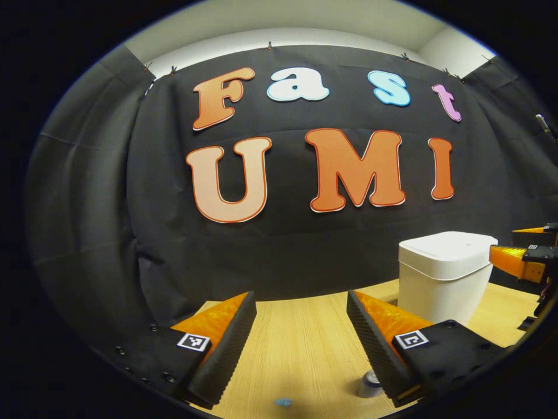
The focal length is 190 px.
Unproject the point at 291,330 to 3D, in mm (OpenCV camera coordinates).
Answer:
(26, 400, 437)

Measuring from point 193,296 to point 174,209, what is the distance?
38.7 cm

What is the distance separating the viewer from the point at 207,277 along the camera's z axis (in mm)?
616

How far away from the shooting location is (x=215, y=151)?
57.7cm

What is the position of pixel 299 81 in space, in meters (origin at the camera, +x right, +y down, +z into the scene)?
(0.060, -0.543, 0.539)

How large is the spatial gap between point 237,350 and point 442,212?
834 millimetres

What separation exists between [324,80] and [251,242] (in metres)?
0.736

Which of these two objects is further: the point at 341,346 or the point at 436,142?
the point at 436,142

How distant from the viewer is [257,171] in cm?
57.2

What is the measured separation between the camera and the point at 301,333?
418mm

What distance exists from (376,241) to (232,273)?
53.7cm

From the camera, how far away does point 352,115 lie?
1.787 ft

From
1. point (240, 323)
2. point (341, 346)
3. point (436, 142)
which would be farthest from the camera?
point (436, 142)

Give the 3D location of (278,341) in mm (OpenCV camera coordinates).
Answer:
(-15, 406, 386)

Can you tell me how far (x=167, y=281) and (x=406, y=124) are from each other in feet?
3.803

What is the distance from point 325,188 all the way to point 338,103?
365 millimetres

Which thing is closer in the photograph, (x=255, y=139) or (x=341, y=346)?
(x=341, y=346)

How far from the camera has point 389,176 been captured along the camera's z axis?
560mm

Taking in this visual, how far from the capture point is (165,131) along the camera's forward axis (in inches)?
23.08

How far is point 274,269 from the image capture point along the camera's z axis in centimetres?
61.2

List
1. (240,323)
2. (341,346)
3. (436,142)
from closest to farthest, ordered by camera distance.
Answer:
(240,323) < (341,346) < (436,142)

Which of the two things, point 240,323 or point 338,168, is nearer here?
point 240,323

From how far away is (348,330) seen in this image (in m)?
0.392
